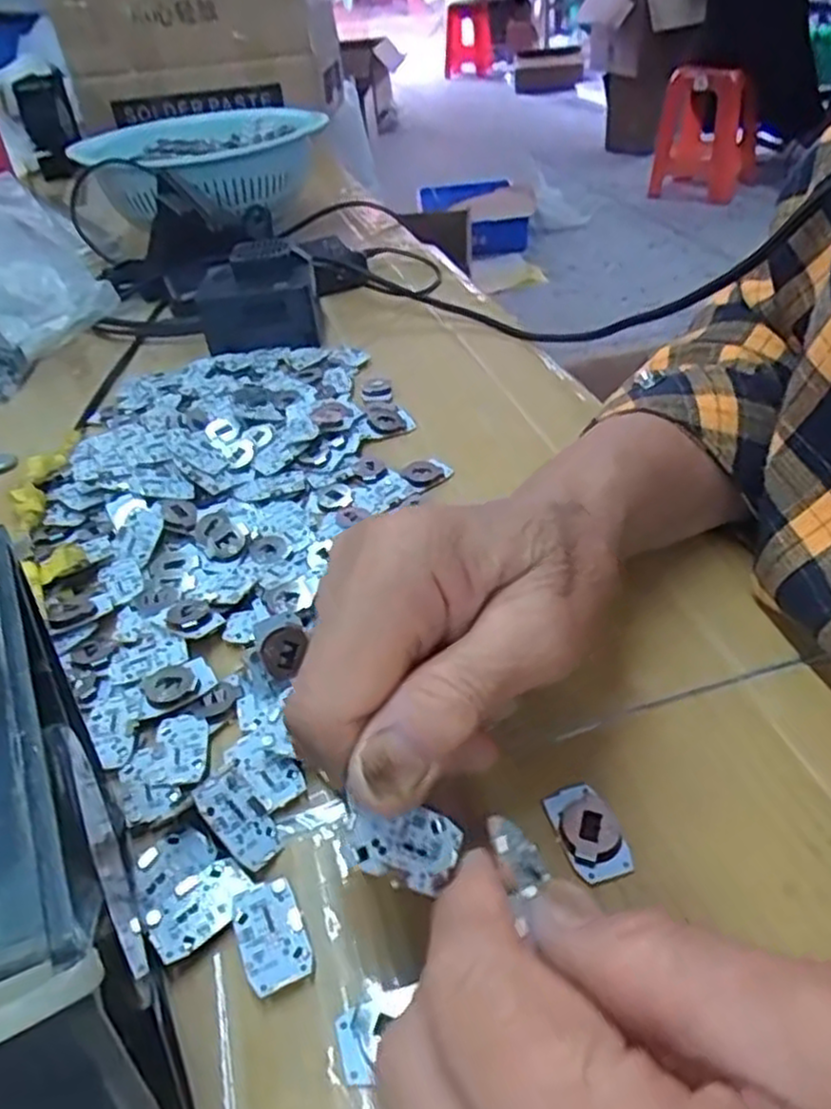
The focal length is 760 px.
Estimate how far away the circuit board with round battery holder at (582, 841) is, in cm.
22.7
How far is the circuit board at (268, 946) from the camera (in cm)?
21.1
